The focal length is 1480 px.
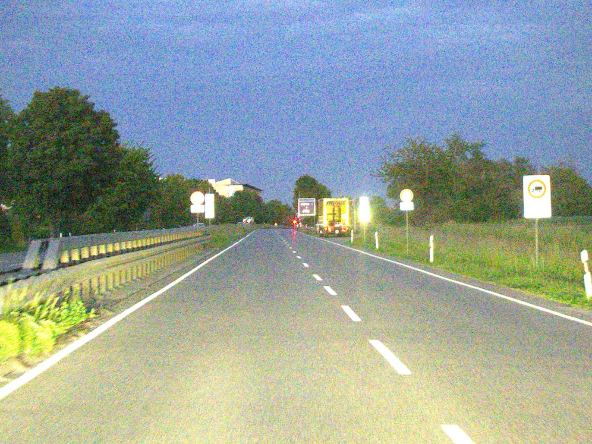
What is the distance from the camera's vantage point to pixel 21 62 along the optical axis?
11417 mm

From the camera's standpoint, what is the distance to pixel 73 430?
10.2 metres

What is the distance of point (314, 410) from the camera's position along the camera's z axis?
37.8 ft

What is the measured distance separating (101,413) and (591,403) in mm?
4037

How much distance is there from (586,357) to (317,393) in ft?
15.5

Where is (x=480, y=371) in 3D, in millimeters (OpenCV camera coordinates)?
(1839, 1475, 14695)

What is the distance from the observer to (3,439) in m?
9.73

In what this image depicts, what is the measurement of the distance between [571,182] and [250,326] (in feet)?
84.6

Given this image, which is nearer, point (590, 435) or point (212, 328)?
point (590, 435)

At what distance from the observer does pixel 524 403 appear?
12.1 metres

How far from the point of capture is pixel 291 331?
760 inches

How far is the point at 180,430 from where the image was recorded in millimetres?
10257

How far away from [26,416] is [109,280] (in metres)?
17.7

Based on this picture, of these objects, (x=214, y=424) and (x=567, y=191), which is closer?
(x=214, y=424)

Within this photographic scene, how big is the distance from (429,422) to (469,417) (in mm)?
447

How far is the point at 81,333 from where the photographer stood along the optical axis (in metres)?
18.1

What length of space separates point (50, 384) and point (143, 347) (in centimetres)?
381

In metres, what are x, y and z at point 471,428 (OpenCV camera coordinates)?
(1.27, 1.48, 10.66)

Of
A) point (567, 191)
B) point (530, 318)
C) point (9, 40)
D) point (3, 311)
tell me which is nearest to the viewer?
point (9, 40)

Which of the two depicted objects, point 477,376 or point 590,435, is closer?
point 590,435

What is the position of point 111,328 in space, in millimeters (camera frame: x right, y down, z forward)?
(-2427, 1388, 19499)

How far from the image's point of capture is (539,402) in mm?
12160

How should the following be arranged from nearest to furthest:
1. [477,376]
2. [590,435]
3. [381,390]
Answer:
[590,435] → [381,390] → [477,376]
